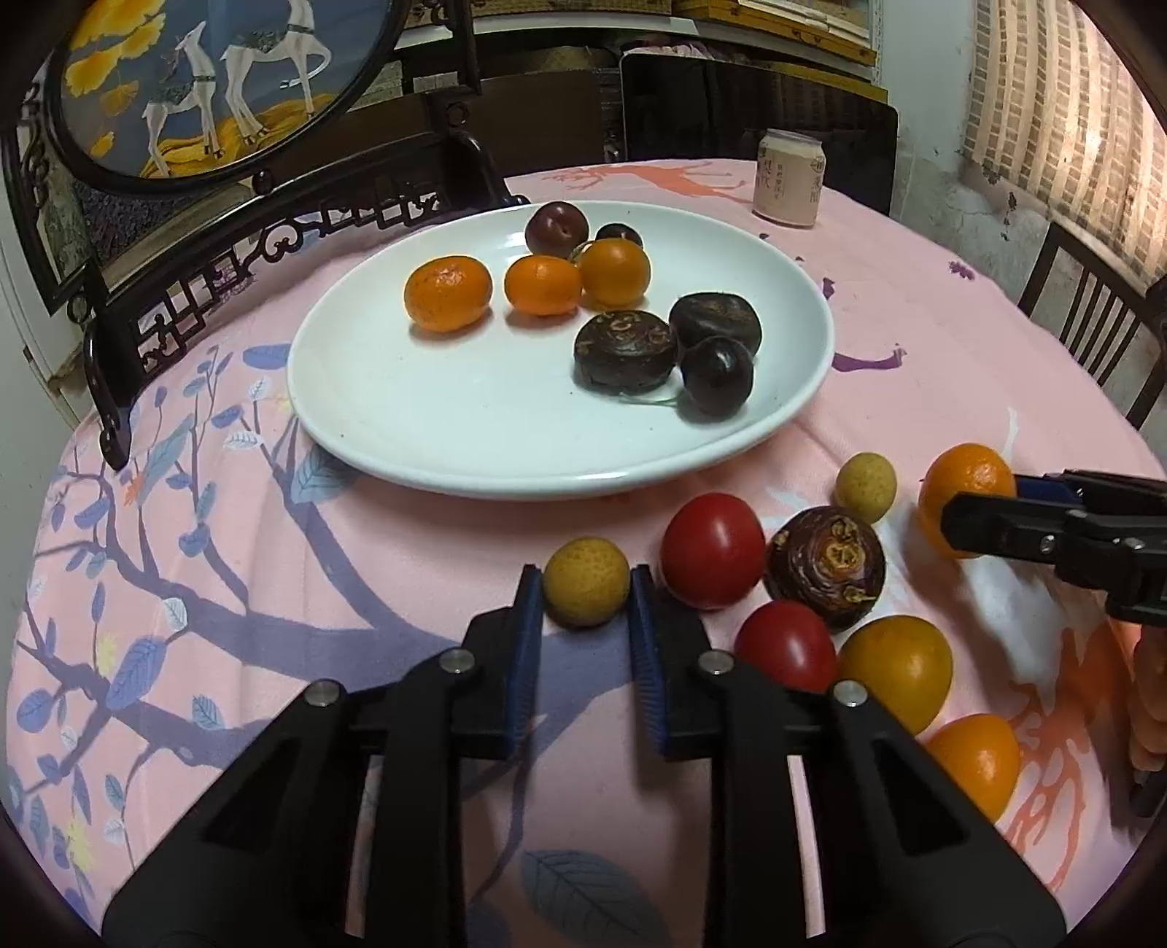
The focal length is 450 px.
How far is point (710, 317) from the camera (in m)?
0.174
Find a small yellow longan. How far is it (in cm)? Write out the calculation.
Position in the image: (585, 592)
Edge pixels: (543, 583), (629, 583)
Apparent span = 629 - 543 = 86 px
Real span: about 2.3 cm
Depth = focal length * real span / apparent span = 450 * 2.3 / 86 = 12.0 cm
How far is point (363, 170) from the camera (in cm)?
27.4
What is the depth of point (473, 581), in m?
0.133
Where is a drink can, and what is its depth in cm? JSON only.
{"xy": [790, 179], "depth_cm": 31.1}
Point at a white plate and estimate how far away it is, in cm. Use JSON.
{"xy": [453, 429], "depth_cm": 17.1}
